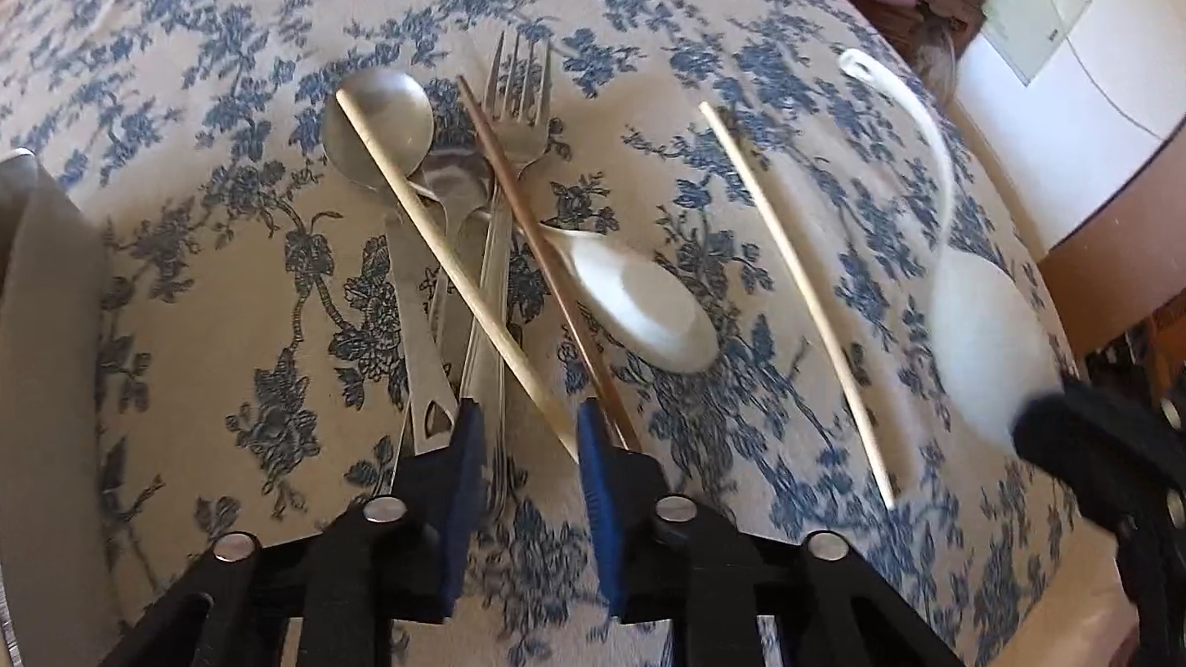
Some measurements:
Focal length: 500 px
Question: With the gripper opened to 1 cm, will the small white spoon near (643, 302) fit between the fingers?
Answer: Nope.

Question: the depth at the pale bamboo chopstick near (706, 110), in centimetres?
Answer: Looks like 21.7 cm.

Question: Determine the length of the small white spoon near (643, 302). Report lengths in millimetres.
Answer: I'd say 64 mm.

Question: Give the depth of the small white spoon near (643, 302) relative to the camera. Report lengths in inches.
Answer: I'd say 6.0 in.

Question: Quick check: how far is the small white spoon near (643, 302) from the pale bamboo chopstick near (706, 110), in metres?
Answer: Around 0.121 m.

